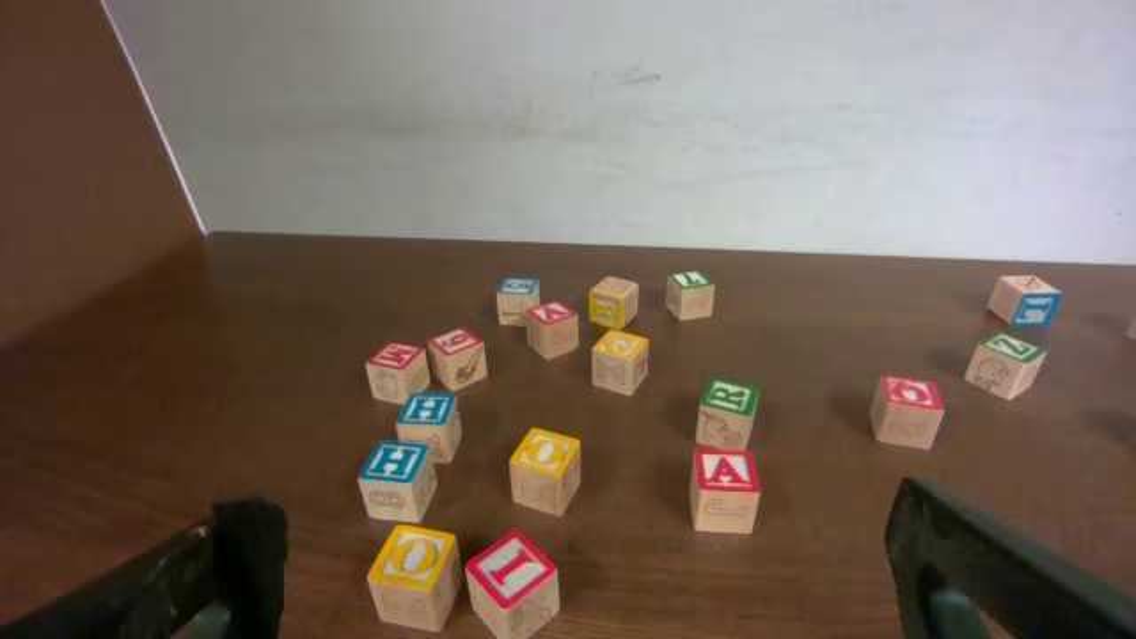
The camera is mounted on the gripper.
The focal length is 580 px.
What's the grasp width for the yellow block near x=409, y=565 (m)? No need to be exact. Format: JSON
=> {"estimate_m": 0.03}
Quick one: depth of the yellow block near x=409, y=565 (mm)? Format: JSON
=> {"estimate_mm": 251}
